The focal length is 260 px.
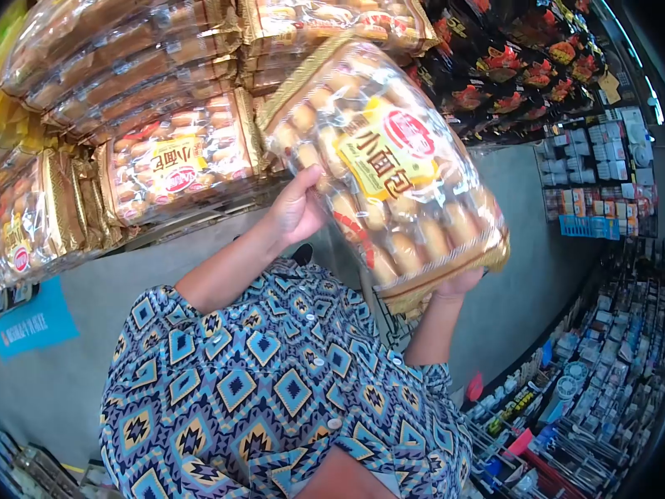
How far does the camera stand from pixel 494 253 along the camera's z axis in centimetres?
25.1

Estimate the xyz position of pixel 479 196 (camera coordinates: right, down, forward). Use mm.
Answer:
(162, -58, 244)

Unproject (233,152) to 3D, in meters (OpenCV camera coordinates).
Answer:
(-0.178, -0.177, 0.416)

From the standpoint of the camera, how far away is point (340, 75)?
0.259 metres

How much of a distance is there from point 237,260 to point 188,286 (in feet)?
0.286

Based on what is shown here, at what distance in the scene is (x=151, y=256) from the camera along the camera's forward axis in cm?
120.9

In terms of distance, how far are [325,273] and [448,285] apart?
1.086 ft

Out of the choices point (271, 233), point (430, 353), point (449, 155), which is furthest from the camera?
point (430, 353)

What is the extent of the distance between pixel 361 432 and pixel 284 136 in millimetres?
355

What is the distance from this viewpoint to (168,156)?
1.230 feet

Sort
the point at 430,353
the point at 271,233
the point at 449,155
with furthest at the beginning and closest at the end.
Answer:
the point at 430,353 > the point at 271,233 > the point at 449,155

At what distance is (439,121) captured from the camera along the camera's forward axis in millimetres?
236

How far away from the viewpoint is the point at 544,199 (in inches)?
89.66

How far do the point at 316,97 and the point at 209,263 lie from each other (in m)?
0.276

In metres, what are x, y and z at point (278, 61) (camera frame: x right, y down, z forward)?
(-0.086, -0.319, 0.342)

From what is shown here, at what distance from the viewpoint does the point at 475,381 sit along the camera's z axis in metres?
2.060

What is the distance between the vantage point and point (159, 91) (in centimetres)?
29.2

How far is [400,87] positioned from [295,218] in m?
0.218

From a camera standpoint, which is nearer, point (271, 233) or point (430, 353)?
point (271, 233)

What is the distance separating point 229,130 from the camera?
1.337 feet

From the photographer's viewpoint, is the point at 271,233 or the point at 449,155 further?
the point at 271,233

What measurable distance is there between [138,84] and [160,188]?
19.9 centimetres

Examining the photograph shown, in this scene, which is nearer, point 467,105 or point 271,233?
point 271,233
